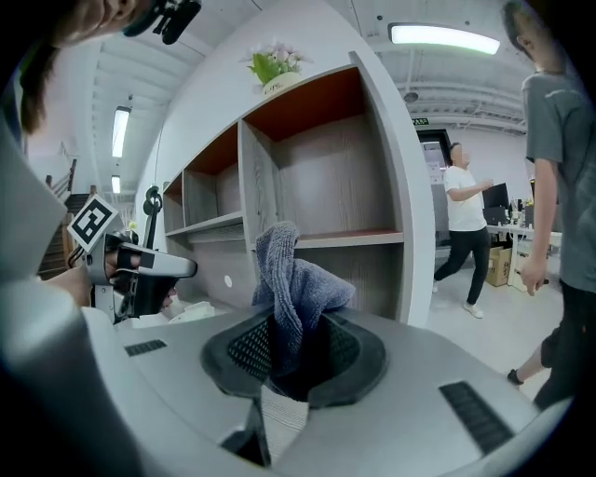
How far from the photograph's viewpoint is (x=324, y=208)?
12.56 inches

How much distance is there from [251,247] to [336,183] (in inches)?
8.83

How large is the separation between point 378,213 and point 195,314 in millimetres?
537

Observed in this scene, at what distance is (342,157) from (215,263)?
1.974 feet

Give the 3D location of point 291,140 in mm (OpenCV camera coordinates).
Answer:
(-17, -253, 338)

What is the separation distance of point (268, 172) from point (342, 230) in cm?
22.2

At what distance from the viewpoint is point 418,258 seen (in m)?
0.235

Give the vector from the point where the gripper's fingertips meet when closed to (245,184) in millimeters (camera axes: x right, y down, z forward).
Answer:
(-95, -148, 148)

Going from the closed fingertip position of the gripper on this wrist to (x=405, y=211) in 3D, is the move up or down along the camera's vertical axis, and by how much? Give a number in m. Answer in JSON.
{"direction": "up", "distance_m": 0.080}

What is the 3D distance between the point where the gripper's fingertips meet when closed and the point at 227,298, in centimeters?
57.9

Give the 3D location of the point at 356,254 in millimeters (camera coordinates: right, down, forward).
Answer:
(125, 45, 291)

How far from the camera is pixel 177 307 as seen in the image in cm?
47.6

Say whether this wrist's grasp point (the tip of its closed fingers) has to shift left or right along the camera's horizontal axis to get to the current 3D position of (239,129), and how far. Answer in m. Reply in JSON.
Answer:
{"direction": "left", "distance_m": 0.116}

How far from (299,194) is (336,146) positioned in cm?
14.4

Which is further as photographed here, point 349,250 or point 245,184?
point 349,250

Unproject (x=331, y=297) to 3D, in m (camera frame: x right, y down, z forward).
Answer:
(0.023, 0.043, 0.090)

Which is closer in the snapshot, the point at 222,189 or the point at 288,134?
the point at 288,134

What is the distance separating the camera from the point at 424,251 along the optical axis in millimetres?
229

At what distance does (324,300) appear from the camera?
0.288 ft

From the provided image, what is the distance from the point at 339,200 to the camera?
0.986 feet

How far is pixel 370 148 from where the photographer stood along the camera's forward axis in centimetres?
25.4

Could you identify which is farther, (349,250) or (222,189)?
(222,189)

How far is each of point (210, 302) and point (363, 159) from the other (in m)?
0.781

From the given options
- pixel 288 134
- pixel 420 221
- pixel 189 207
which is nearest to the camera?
pixel 420 221

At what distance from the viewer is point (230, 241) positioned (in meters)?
0.478

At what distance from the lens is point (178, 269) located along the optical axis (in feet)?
0.515

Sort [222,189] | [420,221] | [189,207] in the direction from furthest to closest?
[222,189] > [189,207] > [420,221]
